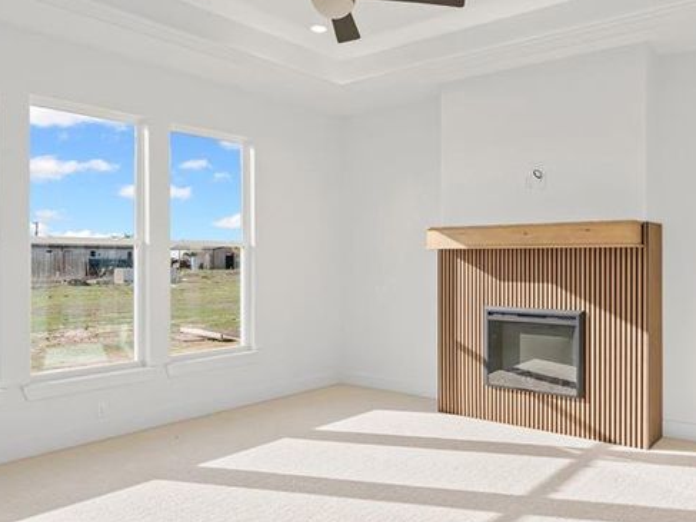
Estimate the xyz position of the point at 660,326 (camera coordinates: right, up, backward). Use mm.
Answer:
(2340, -492, -4471)

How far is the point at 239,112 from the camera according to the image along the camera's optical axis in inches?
237

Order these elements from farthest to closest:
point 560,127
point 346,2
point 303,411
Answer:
point 303,411 → point 560,127 → point 346,2

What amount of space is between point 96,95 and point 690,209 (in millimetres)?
4469

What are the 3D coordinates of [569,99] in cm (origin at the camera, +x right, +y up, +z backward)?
(171, 125, -473)

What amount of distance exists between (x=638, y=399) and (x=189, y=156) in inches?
165

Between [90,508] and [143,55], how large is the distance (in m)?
3.22

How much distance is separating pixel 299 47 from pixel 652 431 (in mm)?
4169

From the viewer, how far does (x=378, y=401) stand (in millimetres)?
6017

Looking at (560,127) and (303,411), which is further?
(303,411)

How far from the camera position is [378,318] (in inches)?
262

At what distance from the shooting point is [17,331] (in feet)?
15.5

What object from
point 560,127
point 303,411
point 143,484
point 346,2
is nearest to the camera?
point 346,2

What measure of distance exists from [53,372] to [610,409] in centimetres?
404

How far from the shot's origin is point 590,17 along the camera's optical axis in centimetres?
427

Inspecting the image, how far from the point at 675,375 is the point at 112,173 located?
459 cm

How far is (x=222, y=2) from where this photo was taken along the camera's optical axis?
191 inches

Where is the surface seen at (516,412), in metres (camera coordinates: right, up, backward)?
(1.39, -1.24, -5.06)

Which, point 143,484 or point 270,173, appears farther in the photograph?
point 270,173

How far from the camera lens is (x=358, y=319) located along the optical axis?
6836 millimetres

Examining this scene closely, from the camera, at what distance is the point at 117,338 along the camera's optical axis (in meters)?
5.39

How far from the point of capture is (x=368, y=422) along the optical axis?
17.2 ft

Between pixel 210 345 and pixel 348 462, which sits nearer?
pixel 348 462
